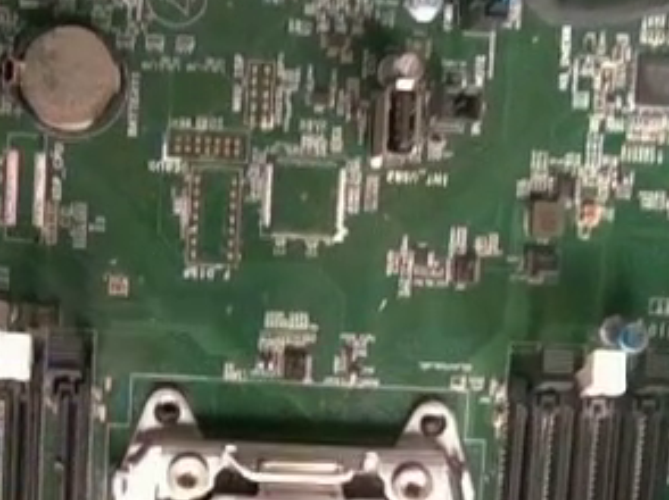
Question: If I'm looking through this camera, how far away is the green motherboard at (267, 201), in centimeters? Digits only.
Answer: 19.0

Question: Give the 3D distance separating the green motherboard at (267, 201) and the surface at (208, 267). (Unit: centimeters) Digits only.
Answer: 1.9

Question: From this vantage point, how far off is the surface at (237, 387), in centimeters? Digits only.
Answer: 19.0

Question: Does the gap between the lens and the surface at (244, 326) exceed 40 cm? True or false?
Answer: false

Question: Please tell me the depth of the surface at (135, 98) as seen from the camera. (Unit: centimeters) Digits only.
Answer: 18.6

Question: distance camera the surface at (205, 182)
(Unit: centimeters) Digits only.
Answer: 18.8

